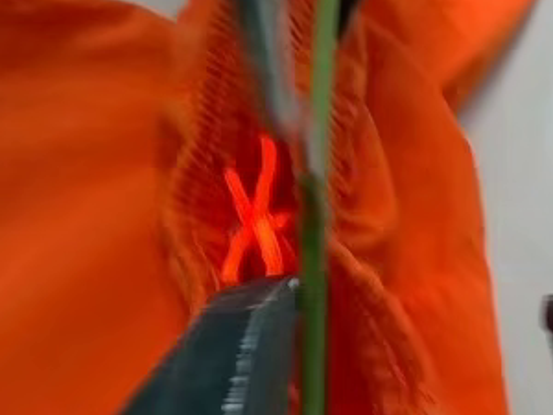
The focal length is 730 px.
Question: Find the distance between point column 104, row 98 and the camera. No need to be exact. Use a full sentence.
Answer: Judging by eye, point column 104, row 98 is 27 cm from the camera.

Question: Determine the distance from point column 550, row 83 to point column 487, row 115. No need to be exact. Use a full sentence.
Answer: From point column 550, row 83 to point column 487, row 115 it is 4 cm.

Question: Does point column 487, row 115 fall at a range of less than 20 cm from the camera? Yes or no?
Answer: no

